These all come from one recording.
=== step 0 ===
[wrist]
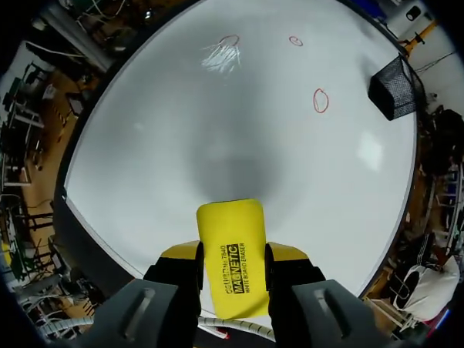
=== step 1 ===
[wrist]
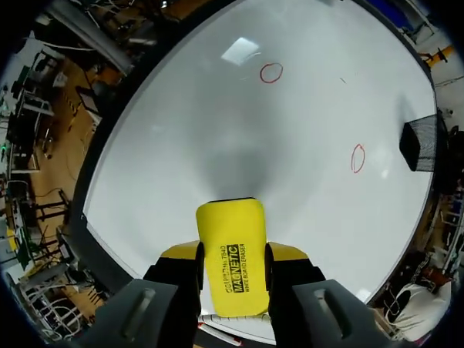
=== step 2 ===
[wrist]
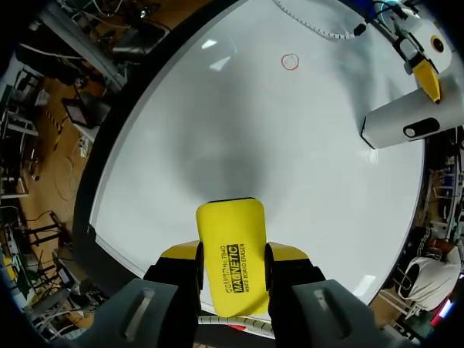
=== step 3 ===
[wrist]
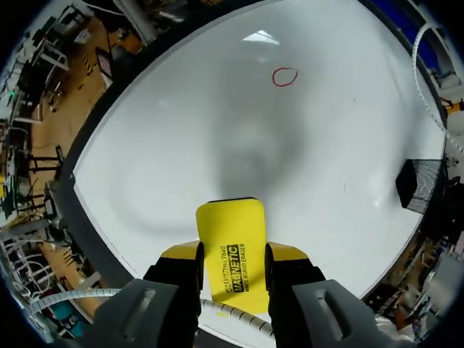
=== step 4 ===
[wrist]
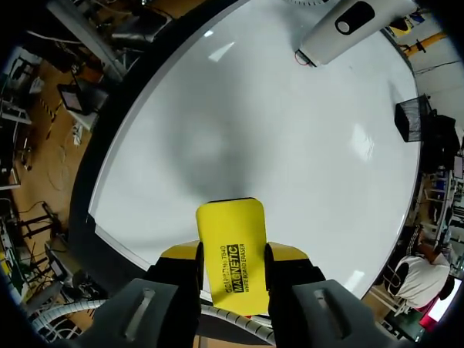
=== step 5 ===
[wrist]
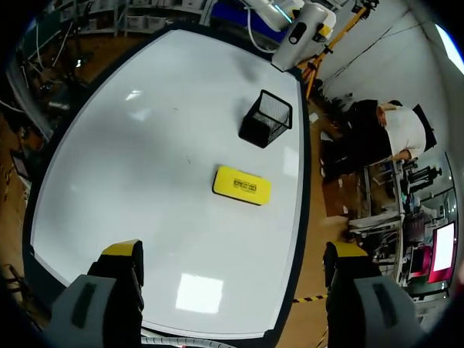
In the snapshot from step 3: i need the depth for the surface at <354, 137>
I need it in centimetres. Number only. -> 17.2
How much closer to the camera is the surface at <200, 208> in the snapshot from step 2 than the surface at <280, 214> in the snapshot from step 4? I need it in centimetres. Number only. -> 7.2
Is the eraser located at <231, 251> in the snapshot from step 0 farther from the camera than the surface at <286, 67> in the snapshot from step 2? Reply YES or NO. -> NO
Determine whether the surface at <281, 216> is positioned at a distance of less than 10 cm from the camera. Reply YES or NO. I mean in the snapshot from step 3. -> NO
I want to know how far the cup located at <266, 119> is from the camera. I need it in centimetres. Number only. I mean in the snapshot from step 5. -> 28.6
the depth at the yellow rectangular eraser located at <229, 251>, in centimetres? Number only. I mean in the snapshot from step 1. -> 9.8
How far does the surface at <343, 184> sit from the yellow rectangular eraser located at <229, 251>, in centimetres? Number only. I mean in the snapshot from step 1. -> 17.0
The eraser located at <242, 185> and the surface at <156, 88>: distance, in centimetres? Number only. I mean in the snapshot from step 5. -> 31.1
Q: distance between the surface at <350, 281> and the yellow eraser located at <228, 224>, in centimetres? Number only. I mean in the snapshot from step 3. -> 27.7
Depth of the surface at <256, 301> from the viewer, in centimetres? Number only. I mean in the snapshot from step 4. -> 9.3
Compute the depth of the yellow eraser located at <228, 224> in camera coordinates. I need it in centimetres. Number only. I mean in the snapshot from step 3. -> 10.1
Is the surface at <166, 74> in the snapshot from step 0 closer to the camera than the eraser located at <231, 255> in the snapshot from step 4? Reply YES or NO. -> NO
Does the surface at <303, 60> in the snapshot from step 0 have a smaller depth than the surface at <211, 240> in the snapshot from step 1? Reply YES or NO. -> NO
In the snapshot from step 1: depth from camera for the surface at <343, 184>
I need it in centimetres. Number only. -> 17.4
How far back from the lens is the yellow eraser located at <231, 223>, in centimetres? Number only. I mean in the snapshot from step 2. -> 11.0
